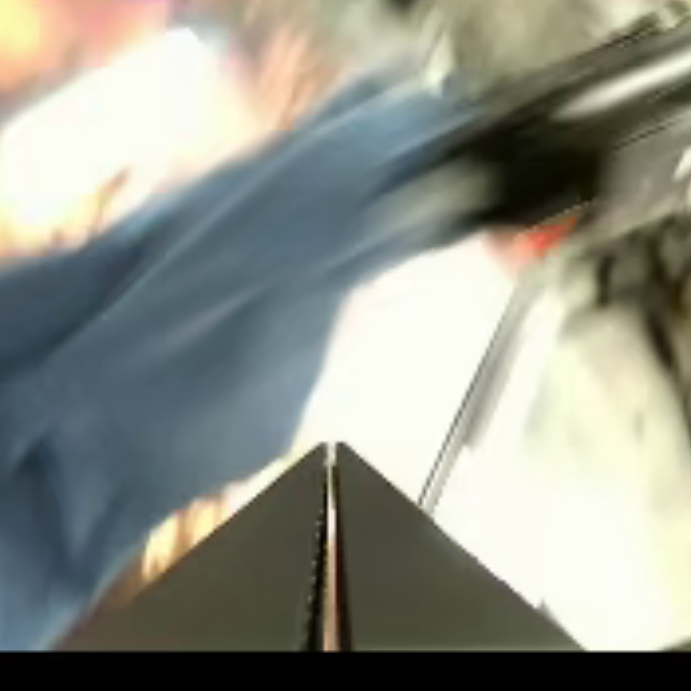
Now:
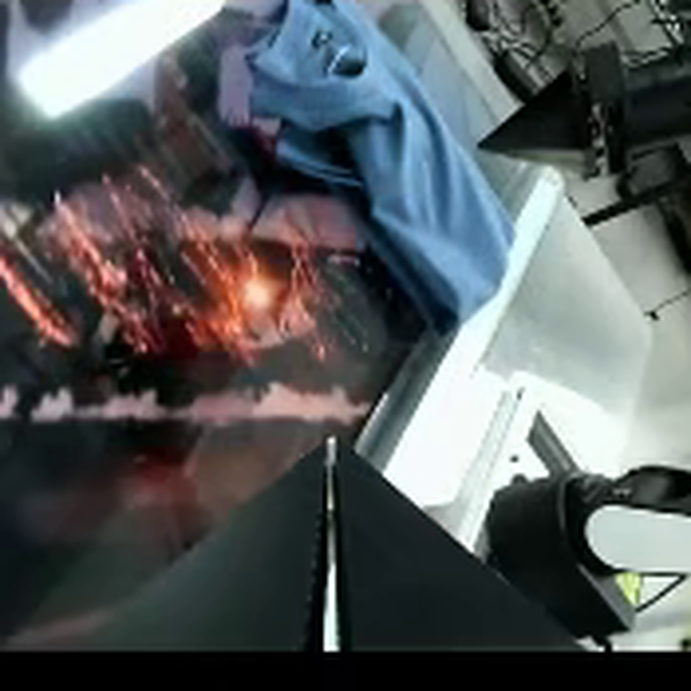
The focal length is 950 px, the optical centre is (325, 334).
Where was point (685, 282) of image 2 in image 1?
[666, 380]
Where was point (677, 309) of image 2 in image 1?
[659, 409]
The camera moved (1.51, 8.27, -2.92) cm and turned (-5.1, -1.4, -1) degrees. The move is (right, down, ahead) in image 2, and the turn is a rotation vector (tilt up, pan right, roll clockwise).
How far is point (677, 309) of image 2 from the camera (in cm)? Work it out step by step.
Match in image 1: (659, 409)
Lens distortion: small
Corrected for the turn = (659, 409) rotated by (5.1, 1.4, 1) degrees = (684, 331)
Parallax in y = 331 - 309 = 22 px
Pixels from centre = 331 - 334 = -3 px
Depth = (focal length × move down - pixels from centre × move ahead) / parallax = (950 × 8.27 - (-3) × (-2.92)) / 22 = (7856.5 - 8.76) / 22 = 7847.74 / 22 = 356.7 cm
